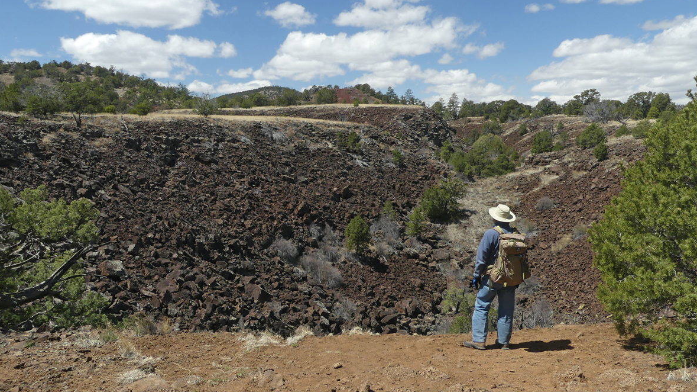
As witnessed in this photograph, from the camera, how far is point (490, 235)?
455cm

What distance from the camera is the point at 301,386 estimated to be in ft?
11.4

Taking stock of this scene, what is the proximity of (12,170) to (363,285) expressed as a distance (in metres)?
11.8

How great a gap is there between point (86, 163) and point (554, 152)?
96.0ft

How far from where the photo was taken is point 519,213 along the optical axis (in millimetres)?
19987

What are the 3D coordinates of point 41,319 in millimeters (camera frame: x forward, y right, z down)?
(5168, -4316, 1733)

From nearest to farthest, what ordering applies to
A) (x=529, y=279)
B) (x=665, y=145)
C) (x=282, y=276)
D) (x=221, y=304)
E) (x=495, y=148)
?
1. (x=665, y=145)
2. (x=221, y=304)
3. (x=282, y=276)
4. (x=529, y=279)
5. (x=495, y=148)

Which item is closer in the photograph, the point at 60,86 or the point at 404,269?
the point at 404,269

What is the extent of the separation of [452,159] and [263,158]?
49.3 ft

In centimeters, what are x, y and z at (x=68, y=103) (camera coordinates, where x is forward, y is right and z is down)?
(1797, -1378, -453)

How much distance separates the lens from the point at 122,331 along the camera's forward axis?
206 inches

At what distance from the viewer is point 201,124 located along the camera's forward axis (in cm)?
2241

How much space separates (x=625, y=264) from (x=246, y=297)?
771cm

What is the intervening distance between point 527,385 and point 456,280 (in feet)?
36.7

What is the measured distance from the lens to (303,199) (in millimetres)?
16986

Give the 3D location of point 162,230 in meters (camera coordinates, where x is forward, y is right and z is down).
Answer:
(10.81, -5.49, 1.00)

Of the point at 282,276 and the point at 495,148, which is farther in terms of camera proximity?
the point at 495,148

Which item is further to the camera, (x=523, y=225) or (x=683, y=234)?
(x=523, y=225)

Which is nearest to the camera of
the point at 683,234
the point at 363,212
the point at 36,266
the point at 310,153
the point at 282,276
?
the point at 683,234

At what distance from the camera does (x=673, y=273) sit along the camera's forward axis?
371cm

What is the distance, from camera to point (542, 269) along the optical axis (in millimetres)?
14228

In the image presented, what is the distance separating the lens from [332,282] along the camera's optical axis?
40.7ft

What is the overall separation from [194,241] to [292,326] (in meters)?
4.75
